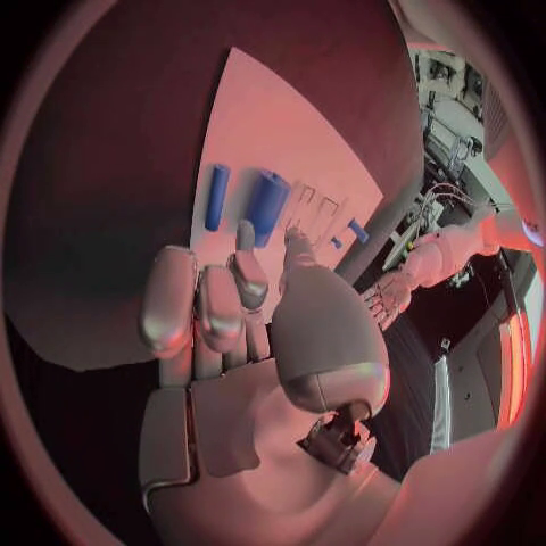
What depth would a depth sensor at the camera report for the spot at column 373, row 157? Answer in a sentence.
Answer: It's roughly 0.204 m from the lens.
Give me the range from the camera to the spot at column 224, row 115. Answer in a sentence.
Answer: That's 0.093 m.
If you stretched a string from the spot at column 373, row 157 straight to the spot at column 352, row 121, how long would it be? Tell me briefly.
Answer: Best guess: 0.096 m.
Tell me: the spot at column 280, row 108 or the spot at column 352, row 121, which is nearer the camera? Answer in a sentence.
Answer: That's the spot at column 280, row 108.
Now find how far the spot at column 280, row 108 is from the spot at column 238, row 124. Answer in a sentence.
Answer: That's roughly 0.041 m.
